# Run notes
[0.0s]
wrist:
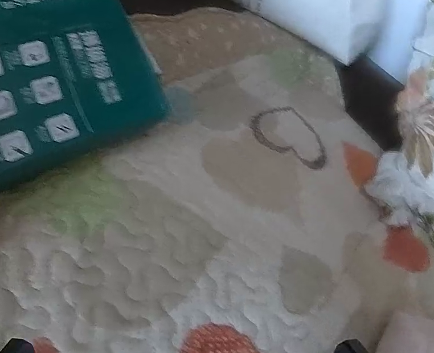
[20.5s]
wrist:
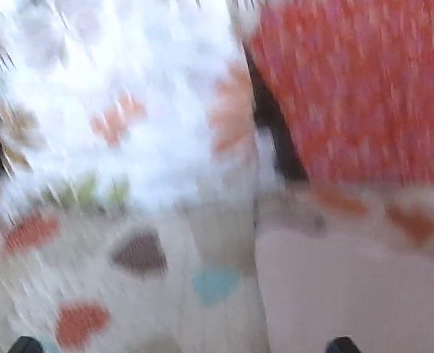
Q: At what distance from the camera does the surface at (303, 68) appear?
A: The estimated depth of the surface at (303, 68) from the camera is 54.1 centimeters.
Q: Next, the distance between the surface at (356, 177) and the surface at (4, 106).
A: The distance of the surface at (356, 177) from the surface at (4, 106) is about 63.6 centimeters.
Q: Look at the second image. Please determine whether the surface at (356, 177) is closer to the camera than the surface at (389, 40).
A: No.
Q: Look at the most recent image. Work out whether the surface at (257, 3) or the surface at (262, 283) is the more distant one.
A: As for the surface at (257, 3) and the surface at (262, 283), the farther away is the surface at (257, 3).
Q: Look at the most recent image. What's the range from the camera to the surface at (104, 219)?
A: Along the camera's viewing axis, the surface at (104, 219) is 45.3 centimeters out.
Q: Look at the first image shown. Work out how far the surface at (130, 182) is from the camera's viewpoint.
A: The surface at (130, 182) sits 27.9 centimeters from the camera.
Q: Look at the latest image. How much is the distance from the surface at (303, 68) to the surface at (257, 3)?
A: The Euclidean distance from the surface at (303, 68) to the surface at (257, 3) measures 12.7 centimeters.
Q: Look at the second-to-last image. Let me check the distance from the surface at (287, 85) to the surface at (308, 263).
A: The distance separating the surface at (287, 85) and the surface at (308, 263) is roughly 32.8 centimeters.
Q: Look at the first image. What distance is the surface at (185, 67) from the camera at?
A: The depth of the surface at (185, 67) is 40.5 centimeters.
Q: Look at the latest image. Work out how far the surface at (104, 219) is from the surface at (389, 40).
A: The 3D distance between the surface at (104, 219) and the surface at (389, 40) comes to 53.3 centimeters.
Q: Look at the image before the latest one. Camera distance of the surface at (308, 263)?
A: The distance from the camera to the surface at (308, 263) is 30.8 centimeters.
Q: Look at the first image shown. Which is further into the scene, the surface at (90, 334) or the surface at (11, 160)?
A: Depth comparison of the surface at (90, 334) and the surface at (11, 160): the farther is the surface at (11, 160).
